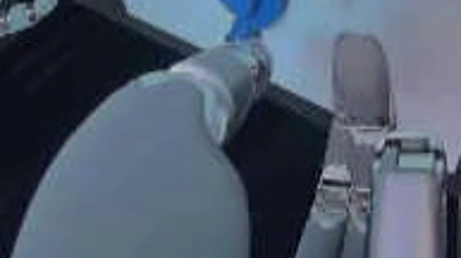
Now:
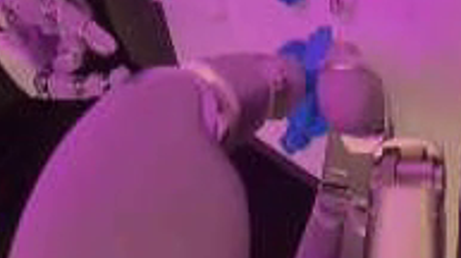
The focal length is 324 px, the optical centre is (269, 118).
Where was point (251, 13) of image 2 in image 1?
out of view
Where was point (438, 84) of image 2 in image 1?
out of view
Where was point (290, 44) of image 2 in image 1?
out of view
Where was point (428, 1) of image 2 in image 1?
out of view
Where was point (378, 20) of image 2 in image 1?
out of view
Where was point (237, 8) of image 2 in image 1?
out of view
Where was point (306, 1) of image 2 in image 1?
out of view
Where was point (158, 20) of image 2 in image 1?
out of view
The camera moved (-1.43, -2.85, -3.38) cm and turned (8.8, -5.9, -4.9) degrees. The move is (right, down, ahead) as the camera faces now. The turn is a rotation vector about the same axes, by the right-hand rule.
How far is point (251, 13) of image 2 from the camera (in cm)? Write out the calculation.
In image 1: out of view, so can't triangulate
Estimated depth ≈ 24.6 cm
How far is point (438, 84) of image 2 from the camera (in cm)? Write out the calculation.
In image 1: out of view, so can't triangulate
Estimated depth ≈ 15.7 cm
